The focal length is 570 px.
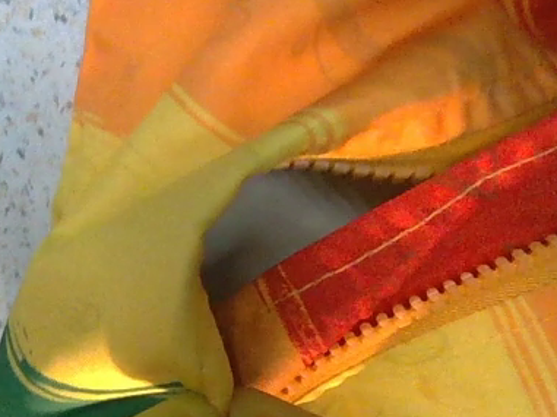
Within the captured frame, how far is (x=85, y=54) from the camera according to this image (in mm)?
154

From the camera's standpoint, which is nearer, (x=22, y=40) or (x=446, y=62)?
(x=446, y=62)

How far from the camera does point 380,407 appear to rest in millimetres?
126

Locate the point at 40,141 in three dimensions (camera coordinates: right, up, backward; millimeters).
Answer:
(-75, 21, -173)

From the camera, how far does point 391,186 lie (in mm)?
125

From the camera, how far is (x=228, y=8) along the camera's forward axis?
0.447 ft

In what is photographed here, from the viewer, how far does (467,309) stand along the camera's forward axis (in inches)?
4.69

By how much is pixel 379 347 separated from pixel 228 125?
0.187 ft

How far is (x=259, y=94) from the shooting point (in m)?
0.122

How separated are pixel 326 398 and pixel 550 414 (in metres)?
0.044

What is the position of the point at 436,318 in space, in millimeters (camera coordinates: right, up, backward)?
(32, -22, -121)

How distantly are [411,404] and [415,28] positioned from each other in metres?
0.078

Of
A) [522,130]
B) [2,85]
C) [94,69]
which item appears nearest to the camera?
[522,130]

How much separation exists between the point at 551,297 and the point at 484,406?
26 mm

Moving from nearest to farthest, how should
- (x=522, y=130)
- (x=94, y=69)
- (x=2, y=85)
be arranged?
(x=522, y=130)
(x=94, y=69)
(x=2, y=85)

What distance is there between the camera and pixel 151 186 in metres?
0.124

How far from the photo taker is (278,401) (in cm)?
8.5

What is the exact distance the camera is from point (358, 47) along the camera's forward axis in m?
0.120

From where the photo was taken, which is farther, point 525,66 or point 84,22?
point 84,22

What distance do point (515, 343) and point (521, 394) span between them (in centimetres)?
1.0

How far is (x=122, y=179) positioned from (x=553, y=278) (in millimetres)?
91

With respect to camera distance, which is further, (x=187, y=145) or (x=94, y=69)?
(x=94, y=69)

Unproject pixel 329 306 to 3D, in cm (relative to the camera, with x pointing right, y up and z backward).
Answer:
(1.0, -2.1, -12.2)
